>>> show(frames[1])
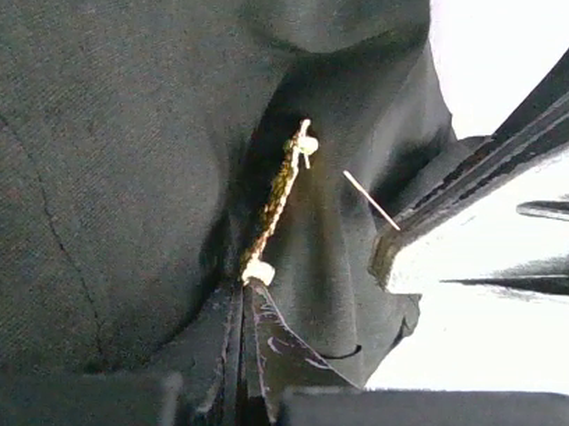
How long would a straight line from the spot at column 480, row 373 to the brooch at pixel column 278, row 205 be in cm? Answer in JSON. {"value_cm": 64.0}
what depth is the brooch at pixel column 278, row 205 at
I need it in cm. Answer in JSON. {"value_cm": 14.2}
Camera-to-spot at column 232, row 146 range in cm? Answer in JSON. {"value_cm": 13.3}
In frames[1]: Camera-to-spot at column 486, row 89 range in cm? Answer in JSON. {"value_cm": 52.6}
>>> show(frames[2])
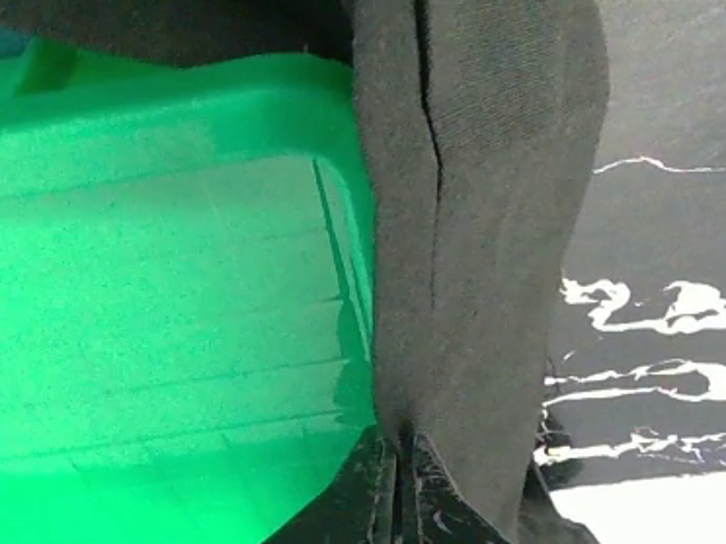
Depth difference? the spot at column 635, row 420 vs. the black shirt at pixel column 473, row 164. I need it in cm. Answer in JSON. {"value_cm": 13.2}
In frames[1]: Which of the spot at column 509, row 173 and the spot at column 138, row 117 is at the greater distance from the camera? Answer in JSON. {"value": "spot at column 509, row 173"}
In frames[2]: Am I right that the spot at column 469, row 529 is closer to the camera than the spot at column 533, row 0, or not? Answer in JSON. {"value": true}
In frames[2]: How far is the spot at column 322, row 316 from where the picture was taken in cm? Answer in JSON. {"value_cm": 22.6}
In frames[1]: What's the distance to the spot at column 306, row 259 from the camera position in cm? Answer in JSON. {"value_cm": 15.5}
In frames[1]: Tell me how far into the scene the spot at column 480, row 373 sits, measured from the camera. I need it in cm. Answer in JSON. {"value_cm": 69.4}
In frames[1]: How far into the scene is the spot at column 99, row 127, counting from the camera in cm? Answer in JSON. {"value_cm": 8.7}
